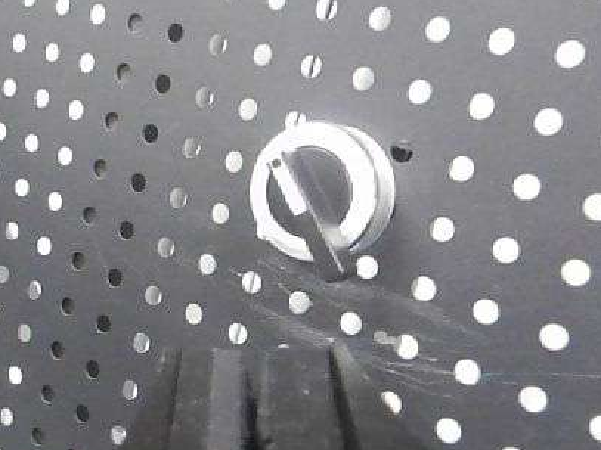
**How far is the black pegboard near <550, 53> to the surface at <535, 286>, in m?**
0.058 metres

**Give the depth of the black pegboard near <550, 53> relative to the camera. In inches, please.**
7.3 inches

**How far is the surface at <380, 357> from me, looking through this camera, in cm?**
20.9 centimetres

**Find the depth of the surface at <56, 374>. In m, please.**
0.257 metres

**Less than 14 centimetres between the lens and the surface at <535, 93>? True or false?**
False

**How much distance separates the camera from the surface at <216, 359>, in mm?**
108 millimetres

